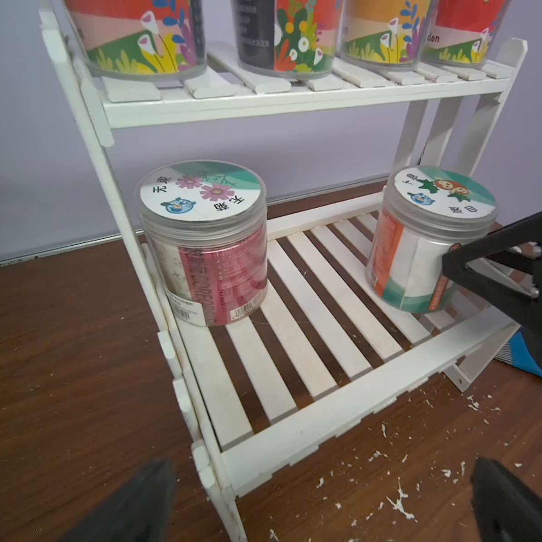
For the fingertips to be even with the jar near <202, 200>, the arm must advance 13.2 cm.
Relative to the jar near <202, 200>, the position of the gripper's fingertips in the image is lower.
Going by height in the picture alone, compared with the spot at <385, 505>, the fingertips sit higher.
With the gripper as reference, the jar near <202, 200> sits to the left.
